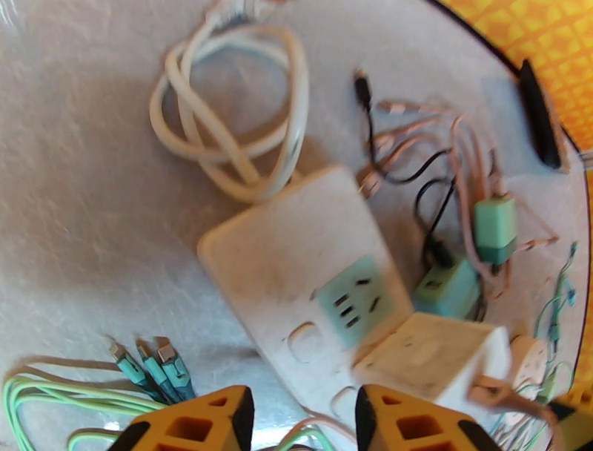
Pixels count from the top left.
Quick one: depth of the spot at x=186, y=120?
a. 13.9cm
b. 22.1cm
a
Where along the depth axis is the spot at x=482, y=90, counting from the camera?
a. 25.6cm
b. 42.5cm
a
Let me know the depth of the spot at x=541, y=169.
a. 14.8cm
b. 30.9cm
b
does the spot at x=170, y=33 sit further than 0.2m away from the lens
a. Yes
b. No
b
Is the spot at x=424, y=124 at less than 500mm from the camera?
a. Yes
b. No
a
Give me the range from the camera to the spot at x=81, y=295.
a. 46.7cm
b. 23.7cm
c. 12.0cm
c
